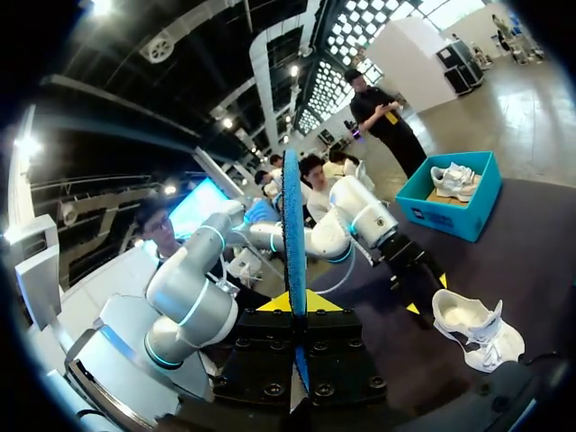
<question>Are the camera and the spot at 165,182 separated by more than 240 cm?
a) Yes
b) No</question>
<answer>a</answer>
<question>Tell me how far into the scene the spot at 246,157 sits, measured from the camera.
a) 383 cm
b) 712 cm</question>
<answer>b</answer>
<question>How far is the spot at 270,138 from where the picture was taken?
a) 685 cm
b) 73 cm
c) 326 cm
d) 155 cm</question>
<answer>a</answer>
<question>Tell me if the spot at 340,165 is farther away than the spot at 193,214.
a) Yes
b) No</question>
<answer>a</answer>
<question>Work out how far the spot at 459,255 is from the camera's viewpoint.
a) 30 cm
b) 43 cm</question>
<answer>b</answer>
<question>Give me the range from the camera to the spot at 253,211.
a) 671 cm
b) 324 cm</question>
<answer>b</answer>
<question>How far is the spot at 459,255 to the spot at 340,165?
a) 960 cm
b) 440 cm
c) 92 cm
d) 202 cm</question>
<answer>d</answer>
